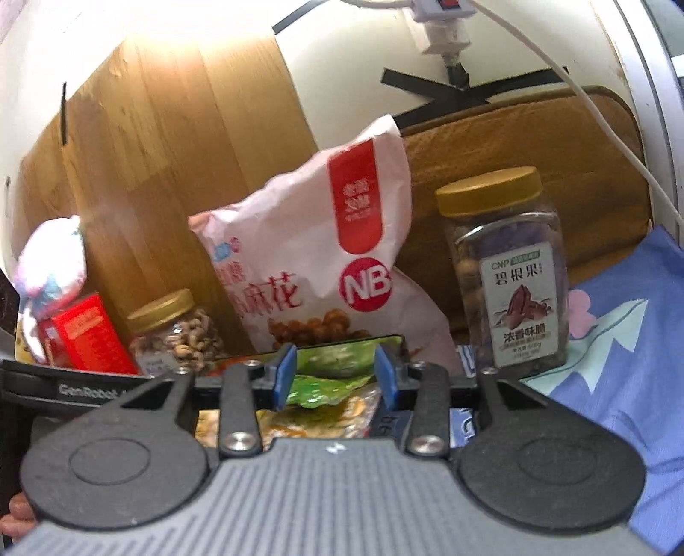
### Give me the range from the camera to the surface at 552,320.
about 21.1 centimetres

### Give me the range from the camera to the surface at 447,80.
about 26.8 centimetres

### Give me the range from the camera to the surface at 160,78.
about 30.5 centimetres

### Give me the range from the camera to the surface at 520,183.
about 19.4 centimetres

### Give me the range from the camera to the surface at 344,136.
about 31.2 centimetres

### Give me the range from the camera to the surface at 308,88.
about 30.2 centimetres

